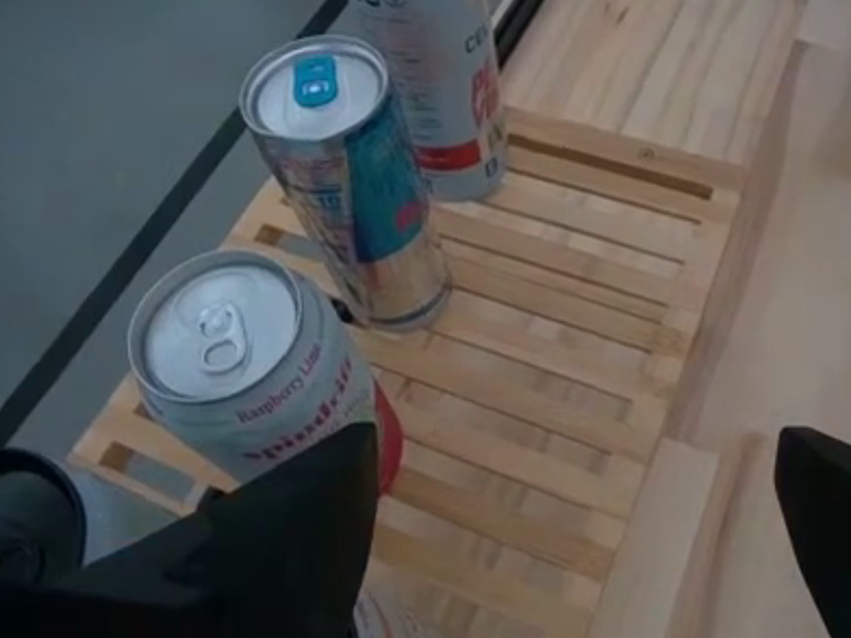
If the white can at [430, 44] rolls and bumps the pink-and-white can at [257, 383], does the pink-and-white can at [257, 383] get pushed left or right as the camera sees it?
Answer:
Left
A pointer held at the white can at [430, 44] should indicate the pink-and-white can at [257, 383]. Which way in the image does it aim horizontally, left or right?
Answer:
Left
